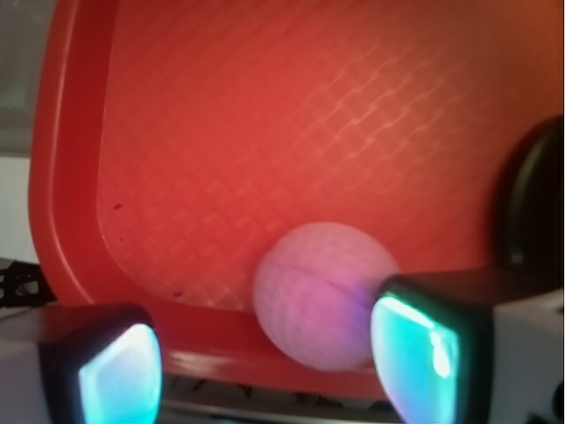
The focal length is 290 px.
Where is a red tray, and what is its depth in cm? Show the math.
Location: (205, 128)
Edges: (30, 199), (493, 199)
Span in the image = 493 − 30 = 463 px
Real span ≈ 15.4 cm
Distance = focal length × real span ÷ span in the image = 290 × 15.4 ÷ 463 = 9.6 cm
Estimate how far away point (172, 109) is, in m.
0.10
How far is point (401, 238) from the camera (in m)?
0.10
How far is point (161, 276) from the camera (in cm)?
10.1
